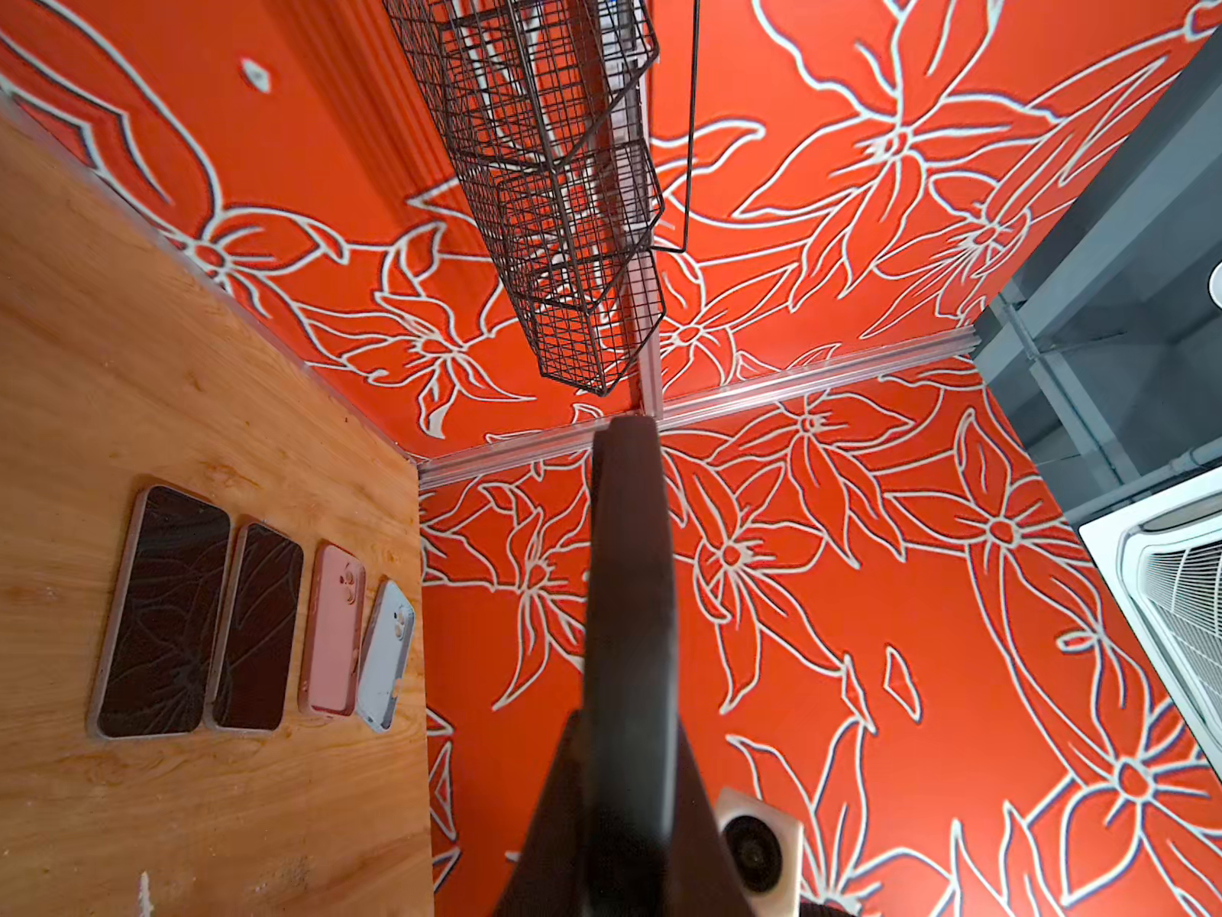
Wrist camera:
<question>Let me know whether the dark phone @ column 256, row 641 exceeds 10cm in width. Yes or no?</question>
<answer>No.</answer>
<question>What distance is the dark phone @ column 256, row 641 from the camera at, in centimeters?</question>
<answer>40.9cm.</answer>
